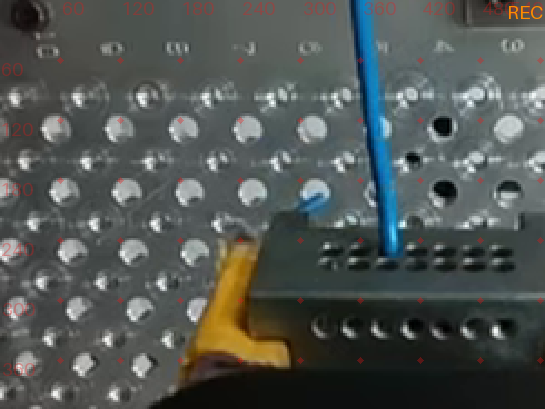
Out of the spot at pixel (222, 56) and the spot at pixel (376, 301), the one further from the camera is the spot at pixel (222, 56).
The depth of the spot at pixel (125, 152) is 302 mm.
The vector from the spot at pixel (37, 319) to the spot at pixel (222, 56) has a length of 112 mm.
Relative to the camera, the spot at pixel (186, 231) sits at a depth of 305 mm.
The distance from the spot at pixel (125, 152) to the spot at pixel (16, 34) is 47 mm.
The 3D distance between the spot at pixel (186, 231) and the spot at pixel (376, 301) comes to 193 mm.
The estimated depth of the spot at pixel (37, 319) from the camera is 325 mm.
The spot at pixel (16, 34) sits 299 mm from the camera.
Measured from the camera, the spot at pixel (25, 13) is 295 mm away.
